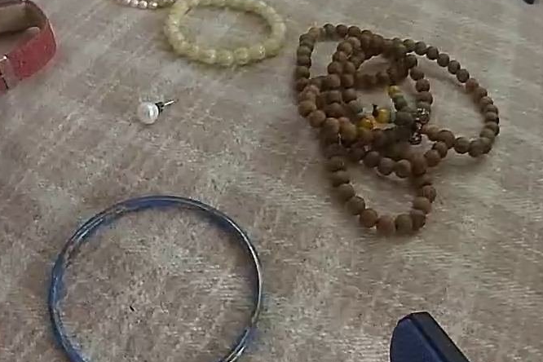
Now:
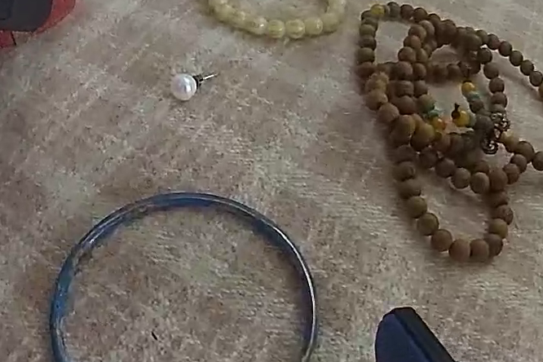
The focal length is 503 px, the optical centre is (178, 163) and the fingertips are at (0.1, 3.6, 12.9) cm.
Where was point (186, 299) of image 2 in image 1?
[156, 279]
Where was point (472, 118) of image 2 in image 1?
[392, 115]
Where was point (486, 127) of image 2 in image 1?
[408, 122]
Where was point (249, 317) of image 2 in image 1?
[208, 289]
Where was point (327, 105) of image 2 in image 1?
[269, 117]
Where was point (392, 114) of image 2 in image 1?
[319, 119]
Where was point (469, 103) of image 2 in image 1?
[394, 103]
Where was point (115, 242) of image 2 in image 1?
[97, 239]
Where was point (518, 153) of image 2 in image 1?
[440, 141]
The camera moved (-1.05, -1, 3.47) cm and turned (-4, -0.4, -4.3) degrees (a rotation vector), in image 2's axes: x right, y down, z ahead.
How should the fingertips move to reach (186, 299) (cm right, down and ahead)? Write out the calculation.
Match in image 1: (156, 279)
Lens distortion: small
Without the rotation = (156, 279) rotated by (4, 0.4, 4.3) degrees = (153, 241)
Parallax in y = 241 - 299 = -58 px
Pixels from centre = 241 - 163 = 78 px
Depth = (focal length * move down - pixels from centre * move ahead) / parallax = (503 * (-1) - 78 * 3.47) / (-58) = (-503 - 270.66) / (-58) = -773.66 / (-58) = 13.3 cm
Right of the camera = (x - centre x) * depth / focal length = (186 - 178) * 13.3 / 503 = 0.2 cm
Down from the camera = (y - centre y) * depth / focal length = (299 - 163) * 13.3 / 503 = 3.6 cm
From the fingertips = (right, down, depth) - fingertips = (0.2, 3.6, 13.3) - (0.1, 3.6, 12.9) = (0.1, 0.0, 0.4) cm
Is that point where the fingertips would close? yes
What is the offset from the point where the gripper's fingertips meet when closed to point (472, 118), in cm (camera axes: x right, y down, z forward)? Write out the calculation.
Match in image 1: (392, 115)
Lens distortion: too large to triangulate
Depth: about 14.1 cm
Right of the camera: about 9.4 cm
Down from the camera: about -1.4 cm
From the fingertips = (right, down, depth) - fingertips = (9.4, -1.4, 14.1) - (0.1, 3.6, 12.9) = (9.3, -5.0, 1.2) cm
Is that point where the fingertips would close? no
